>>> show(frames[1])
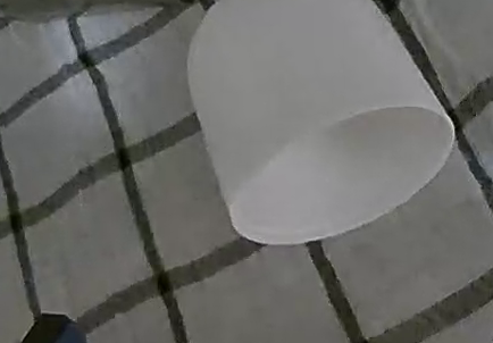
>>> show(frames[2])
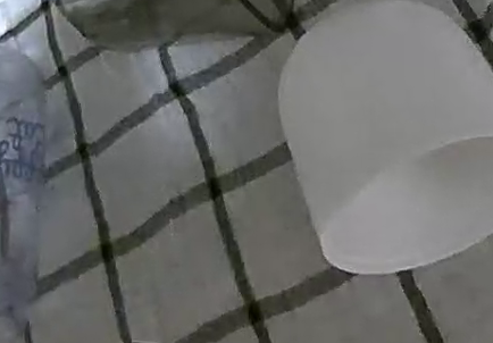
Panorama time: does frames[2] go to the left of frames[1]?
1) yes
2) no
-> 1) yes
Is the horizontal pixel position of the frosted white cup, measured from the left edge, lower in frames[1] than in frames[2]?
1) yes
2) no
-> 1) yes
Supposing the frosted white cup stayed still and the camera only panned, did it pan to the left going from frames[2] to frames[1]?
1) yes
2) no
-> 2) no
